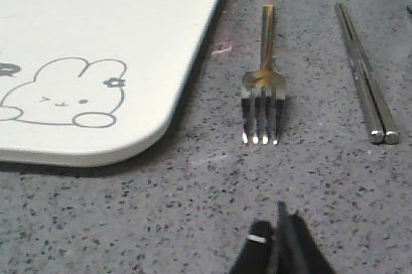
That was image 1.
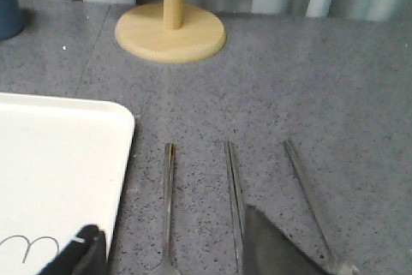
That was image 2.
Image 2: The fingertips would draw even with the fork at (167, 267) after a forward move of 155 millimeters.
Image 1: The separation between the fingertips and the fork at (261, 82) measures 151 millimeters.
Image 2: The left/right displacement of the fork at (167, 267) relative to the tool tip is 5 millimeters left.
